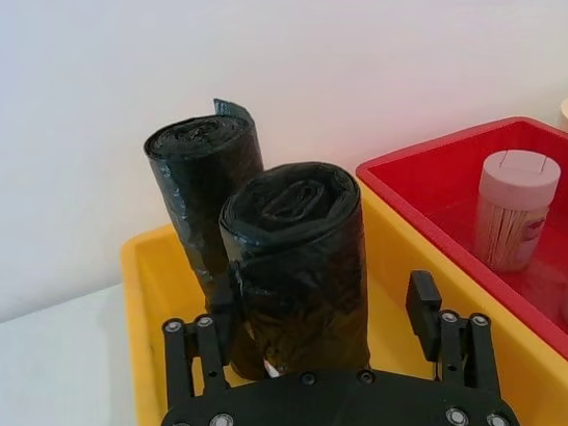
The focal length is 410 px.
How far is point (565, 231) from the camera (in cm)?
33.2
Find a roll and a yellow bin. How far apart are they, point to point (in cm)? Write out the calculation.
Roll: at (292, 224), depth ≈ 11.1 cm
Yellow bin: at (567, 417), depth ≈ 16.4 cm
Difference across the image ≈ 13.1 cm
Depth difference = 16.4 - 11.1 = 5.3 cm
Straight-line distance = sqrt(difference across the image^2 + depth difference^2) = sqrt(13.1^2 + 5.3^2) = 14.1 cm
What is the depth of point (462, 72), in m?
0.389
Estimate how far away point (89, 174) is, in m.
0.294
